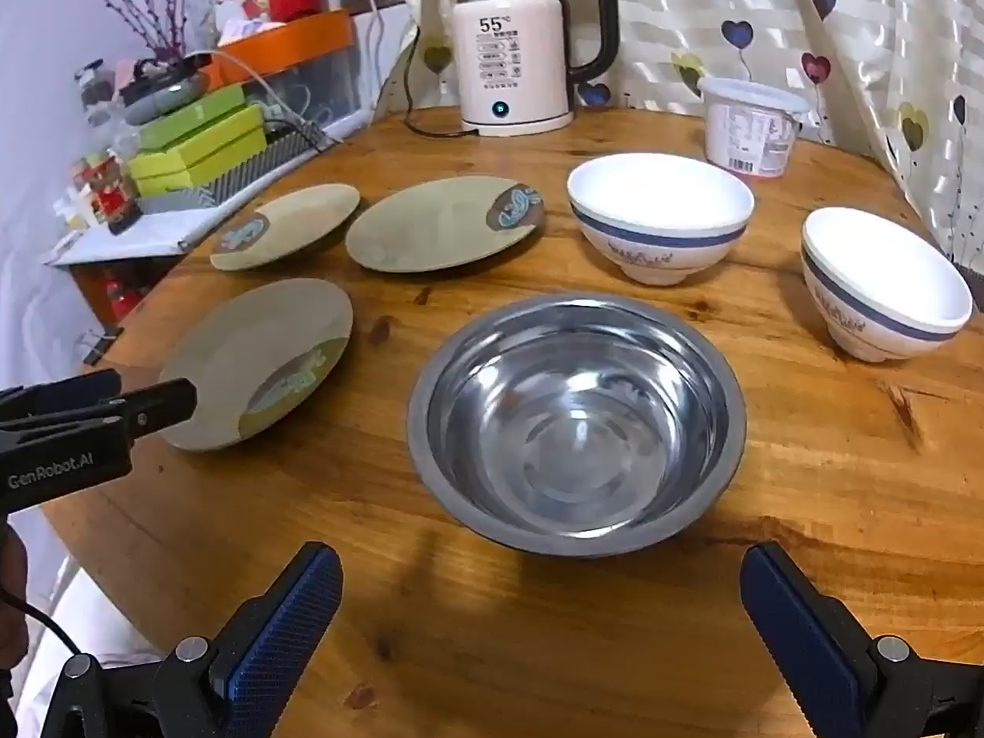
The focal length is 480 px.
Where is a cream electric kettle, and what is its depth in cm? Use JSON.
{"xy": [510, 17], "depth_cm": 39.8}
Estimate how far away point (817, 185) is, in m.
0.41
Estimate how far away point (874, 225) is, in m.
0.23
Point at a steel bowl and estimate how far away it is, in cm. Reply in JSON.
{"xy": [571, 424], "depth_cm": 21.5}
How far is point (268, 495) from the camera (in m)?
0.20
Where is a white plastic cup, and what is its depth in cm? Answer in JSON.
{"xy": [753, 122], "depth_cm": 35.8}
